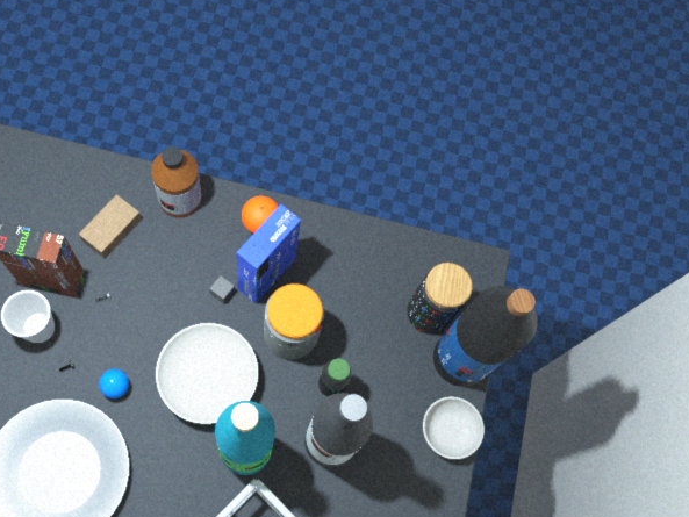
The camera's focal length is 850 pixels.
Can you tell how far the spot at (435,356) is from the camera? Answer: ~1.30m
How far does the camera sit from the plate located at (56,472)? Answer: ~1.19m
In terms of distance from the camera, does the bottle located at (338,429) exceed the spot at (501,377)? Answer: Nope
